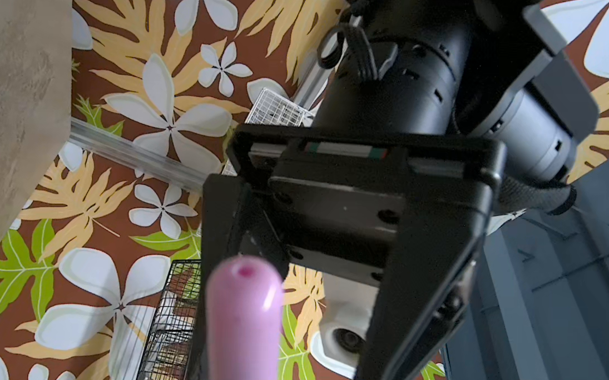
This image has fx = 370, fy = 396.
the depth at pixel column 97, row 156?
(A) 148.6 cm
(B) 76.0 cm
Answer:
(B)
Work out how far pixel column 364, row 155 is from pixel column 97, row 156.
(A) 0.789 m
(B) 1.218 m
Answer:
(A)
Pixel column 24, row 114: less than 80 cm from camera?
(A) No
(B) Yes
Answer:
(B)
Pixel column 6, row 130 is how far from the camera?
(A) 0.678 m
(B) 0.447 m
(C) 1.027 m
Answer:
(B)
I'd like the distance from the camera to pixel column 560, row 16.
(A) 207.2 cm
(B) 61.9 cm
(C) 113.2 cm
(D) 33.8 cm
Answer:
(B)
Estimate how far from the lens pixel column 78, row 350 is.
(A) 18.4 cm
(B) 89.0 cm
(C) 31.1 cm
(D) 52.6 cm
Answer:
(D)
